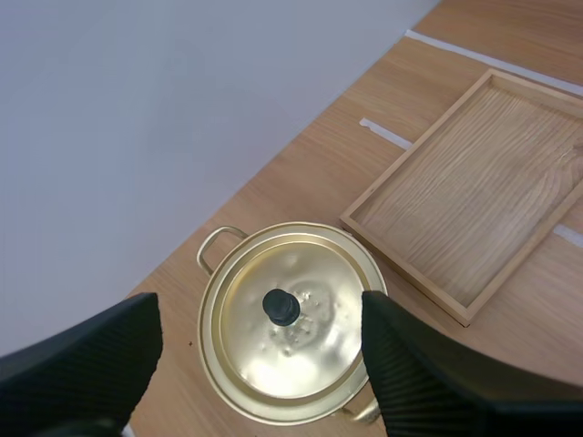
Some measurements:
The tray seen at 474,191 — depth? 36.8 cm
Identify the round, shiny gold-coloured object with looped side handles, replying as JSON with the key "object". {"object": "pot with a lid"}
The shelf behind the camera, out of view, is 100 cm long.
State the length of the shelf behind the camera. 100 cm
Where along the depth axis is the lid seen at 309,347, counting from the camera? 28.1 cm
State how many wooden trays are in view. One wooden tray
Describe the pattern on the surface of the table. The table has a light brown wood-grain pattern.
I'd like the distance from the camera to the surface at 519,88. 39.7 cm
